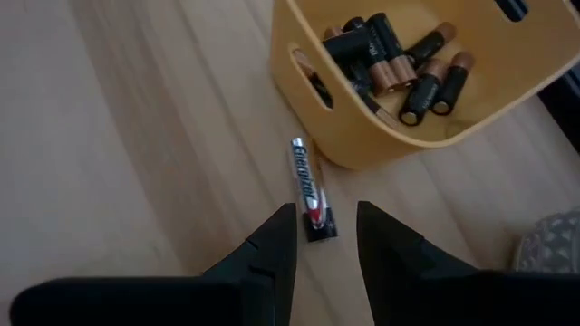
how far away is the surface at (59, 105) from the camera in this shot
(in cm) Answer: 12.7 cm
what is distance of the surface at (39, 171) to the camera
(in cm) Answer: 11.7 cm
Depth to the yellow bin seen at (363, 127), please. (in cm) Answer: 10.5 cm
Ranking the surface at (137, 178) and the surface at (212, 53) by distance from the camera, which comes out farther? Answer: the surface at (212, 53)
